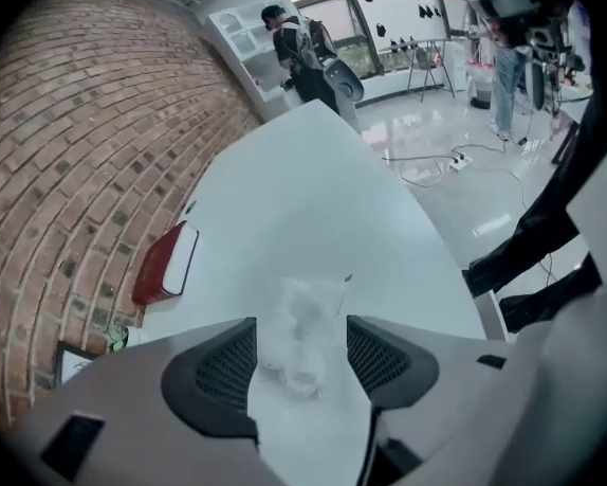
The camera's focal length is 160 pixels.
Tell me how far into the scene the red book at (163, 265) sits, measured from the camera. I need it in millimetres. Just the number.
253
So how far away from us is the spot at (282, 205) in this picture? I need it in millimetres. Just the number.
250
Which one is closer to the lens, the spot at (418, 160) or the spot at (389, 231), in this image?
spot at (389, 231)
How far does the red book at (163, 265) sit from the spot at (252, 343)? I need it in millimetres. Just the number.
296
Estimate the camera's range to the spot at (223, 103). I need it in millimetres. Just the number.
1018
Quick one: depth of the spot at (277, 164)? I need it in millimetres. Just the number.
344
